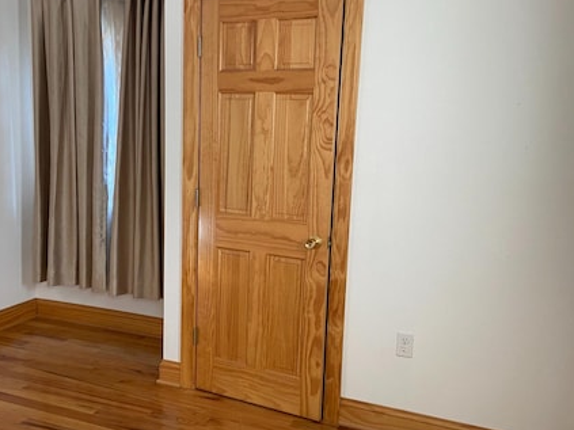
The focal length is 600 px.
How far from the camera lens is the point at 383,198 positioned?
290 cm

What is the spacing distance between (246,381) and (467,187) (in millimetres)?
1507

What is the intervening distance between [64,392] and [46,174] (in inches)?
64.5

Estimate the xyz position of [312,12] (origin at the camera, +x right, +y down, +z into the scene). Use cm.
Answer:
(12, -95, 290)

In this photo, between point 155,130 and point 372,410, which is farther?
point 155,130

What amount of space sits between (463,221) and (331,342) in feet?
2.85

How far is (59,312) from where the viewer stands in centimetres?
438

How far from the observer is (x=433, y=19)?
9.02 feet

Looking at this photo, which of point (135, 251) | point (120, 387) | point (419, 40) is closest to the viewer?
point (419, 40)

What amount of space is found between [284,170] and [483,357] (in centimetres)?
128

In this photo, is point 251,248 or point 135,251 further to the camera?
point 135,251

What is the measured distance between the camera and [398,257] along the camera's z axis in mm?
2912

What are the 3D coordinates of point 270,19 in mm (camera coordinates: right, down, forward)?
(-84, -950, 2979)

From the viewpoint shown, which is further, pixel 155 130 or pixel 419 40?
pixel 155 130

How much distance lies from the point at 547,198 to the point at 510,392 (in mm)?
891

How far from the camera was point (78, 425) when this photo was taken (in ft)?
9.36

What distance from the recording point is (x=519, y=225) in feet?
8.96

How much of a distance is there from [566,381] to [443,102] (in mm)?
1342

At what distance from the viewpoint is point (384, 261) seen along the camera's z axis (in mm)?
2935

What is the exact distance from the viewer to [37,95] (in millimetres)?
4014

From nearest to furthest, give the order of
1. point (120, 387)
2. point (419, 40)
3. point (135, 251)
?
1. point (419, 40)
2. point (120, 387)
3. point (135, 251)

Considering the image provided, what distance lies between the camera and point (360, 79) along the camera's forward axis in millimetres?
2876

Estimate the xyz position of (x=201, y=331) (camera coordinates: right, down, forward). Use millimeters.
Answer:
(-474, 648, 3287)
